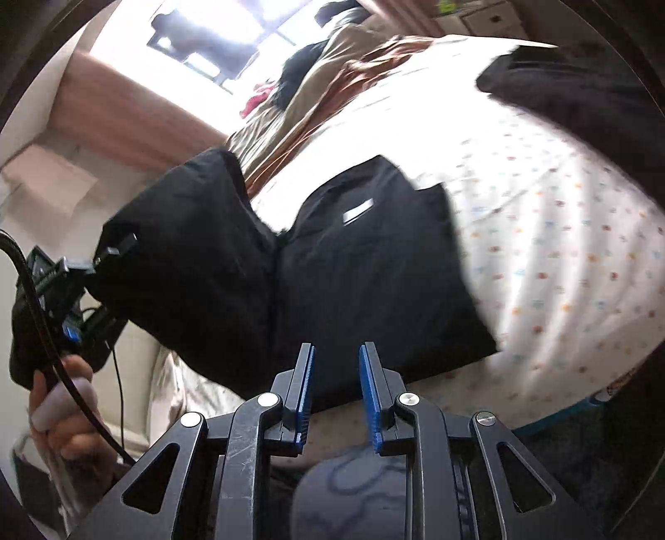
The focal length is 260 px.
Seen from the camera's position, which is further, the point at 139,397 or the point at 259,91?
the point at 259,91

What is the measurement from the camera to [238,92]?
171.8 centimetres

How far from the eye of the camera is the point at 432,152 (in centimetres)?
29.2

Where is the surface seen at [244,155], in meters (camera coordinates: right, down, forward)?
(-0.492, -0.702, 1.174)

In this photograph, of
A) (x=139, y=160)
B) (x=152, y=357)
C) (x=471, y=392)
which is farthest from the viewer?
(x=139, y=160)

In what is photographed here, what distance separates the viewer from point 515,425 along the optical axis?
0.434 feet

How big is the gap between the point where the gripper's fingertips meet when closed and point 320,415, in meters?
0.16

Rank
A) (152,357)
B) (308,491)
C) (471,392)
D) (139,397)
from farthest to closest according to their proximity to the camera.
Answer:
(152,357) > (139,397) > (471,392) > (308,491)

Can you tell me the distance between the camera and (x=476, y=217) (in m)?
0.21

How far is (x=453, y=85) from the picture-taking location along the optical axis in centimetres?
32.3

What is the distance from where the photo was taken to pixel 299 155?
719mm

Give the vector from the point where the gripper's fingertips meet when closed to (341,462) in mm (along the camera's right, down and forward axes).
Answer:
(3, 89, 22)

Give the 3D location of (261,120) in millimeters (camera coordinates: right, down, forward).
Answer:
(-429, -954, 1200)

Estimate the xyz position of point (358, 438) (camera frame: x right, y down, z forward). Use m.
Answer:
(0.021, 0.143, 0.208)

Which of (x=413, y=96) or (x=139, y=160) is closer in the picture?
(x=413, y=96)

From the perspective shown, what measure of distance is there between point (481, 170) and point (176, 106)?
174.8 cm

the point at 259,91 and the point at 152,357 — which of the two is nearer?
the point at 152,357

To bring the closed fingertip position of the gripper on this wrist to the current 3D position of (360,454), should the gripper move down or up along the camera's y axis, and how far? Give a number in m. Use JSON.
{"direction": "down", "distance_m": 0.086}

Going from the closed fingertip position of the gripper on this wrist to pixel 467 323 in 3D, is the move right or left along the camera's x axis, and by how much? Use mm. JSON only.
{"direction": "right", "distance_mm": 91}

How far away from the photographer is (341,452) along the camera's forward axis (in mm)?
213

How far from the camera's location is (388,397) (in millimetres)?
79

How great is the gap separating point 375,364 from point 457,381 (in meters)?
0.11

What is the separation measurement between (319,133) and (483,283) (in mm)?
699

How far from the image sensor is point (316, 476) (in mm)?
143

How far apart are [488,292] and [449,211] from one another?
9.9cm

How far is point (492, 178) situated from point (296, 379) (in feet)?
0.84

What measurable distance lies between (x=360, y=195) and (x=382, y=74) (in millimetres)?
598
